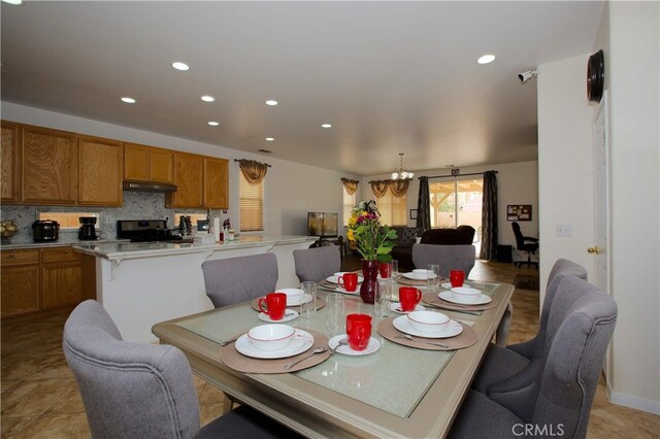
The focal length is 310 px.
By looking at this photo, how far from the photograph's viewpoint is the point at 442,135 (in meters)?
5.32

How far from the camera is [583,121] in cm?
261

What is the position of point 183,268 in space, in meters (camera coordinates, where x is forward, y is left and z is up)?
(3.09, 1.46, -0.49)

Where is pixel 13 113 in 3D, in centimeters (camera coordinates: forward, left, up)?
(391, 398, 133)

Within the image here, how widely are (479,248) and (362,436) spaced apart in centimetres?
892

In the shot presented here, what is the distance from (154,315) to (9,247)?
7.41 feet

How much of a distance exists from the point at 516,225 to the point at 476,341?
745 cm

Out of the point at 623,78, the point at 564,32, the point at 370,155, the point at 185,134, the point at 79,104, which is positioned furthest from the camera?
the point at 370,155

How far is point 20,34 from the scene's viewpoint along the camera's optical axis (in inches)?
94.0

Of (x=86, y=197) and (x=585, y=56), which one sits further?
(x=86, y=197)

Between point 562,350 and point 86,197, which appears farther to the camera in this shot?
point 86,197

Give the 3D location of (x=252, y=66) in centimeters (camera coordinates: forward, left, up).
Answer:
(289, 73, 143)

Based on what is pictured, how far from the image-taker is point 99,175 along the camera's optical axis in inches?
172

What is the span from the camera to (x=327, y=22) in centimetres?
222

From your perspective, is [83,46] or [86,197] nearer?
[83,46]

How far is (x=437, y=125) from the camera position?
186 inches

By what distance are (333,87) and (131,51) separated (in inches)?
73.2

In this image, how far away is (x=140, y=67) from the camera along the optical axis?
2.91m

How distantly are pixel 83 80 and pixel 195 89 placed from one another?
3.59ft

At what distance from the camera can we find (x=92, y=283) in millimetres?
2738

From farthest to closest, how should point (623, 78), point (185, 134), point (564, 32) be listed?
point (185, 134), point (564, 32), point (623, 78)

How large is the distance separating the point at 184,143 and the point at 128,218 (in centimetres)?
163

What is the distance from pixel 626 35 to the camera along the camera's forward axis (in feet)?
6.18
